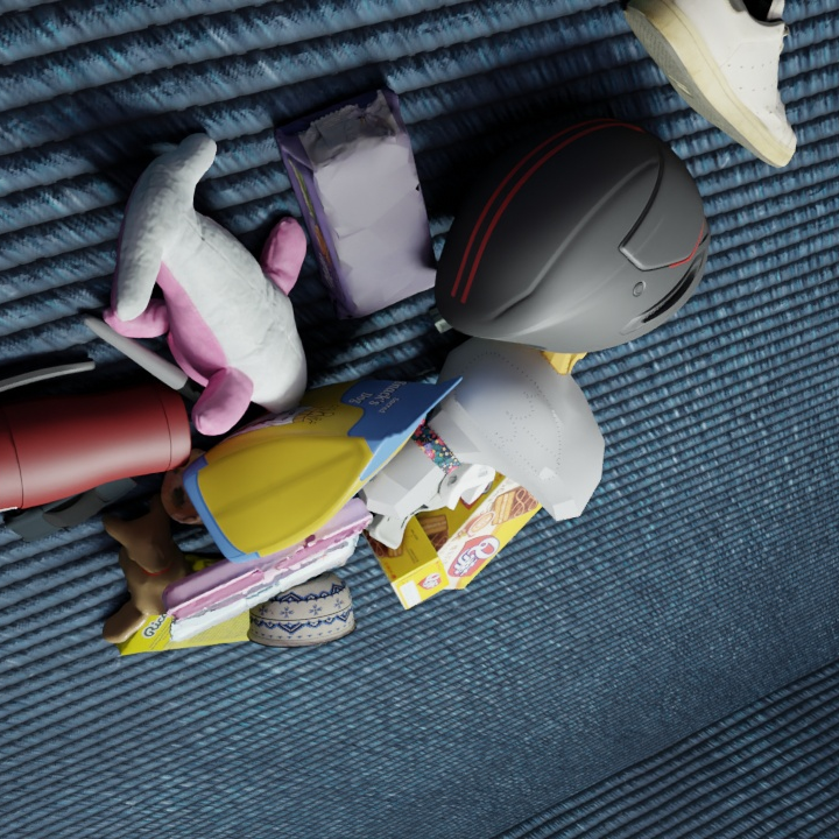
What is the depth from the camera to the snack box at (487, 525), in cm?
128.4
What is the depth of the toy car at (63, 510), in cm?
93.6
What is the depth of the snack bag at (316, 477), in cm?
90.9
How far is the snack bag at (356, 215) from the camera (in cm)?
82.9
